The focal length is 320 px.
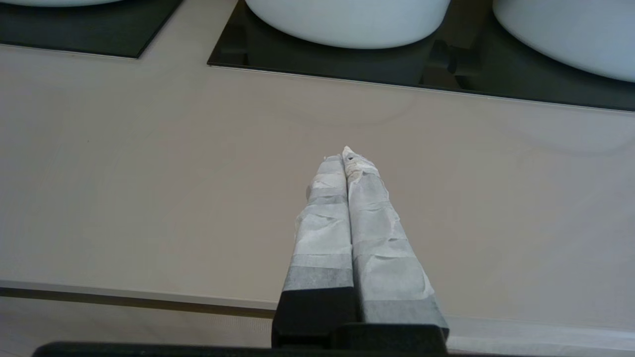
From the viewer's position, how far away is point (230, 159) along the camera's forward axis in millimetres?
280

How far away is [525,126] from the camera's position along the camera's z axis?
12.91 inches

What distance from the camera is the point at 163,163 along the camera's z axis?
0.894 feet

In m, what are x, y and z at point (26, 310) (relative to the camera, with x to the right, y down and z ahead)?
(-0.191, 0.085, 0.206)

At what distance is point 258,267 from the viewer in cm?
22.5

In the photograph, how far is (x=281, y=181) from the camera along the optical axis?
10.61 inches

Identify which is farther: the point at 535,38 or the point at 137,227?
the point at 535,38

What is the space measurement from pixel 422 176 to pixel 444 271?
8.6cm

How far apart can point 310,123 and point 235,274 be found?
158 mm

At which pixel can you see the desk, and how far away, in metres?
(149, 173), 0.266 metres

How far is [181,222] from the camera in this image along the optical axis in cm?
24.2

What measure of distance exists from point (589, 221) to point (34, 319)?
1.376ft

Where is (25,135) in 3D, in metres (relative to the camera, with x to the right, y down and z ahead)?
(-0.263, -0.039, 0.282)

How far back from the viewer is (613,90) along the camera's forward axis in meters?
0.37

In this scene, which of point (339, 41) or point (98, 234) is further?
point (339, 41)

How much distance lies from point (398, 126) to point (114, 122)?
0.27 metres

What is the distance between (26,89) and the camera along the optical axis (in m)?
0.32

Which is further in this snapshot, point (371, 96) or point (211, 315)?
point (371, 96)
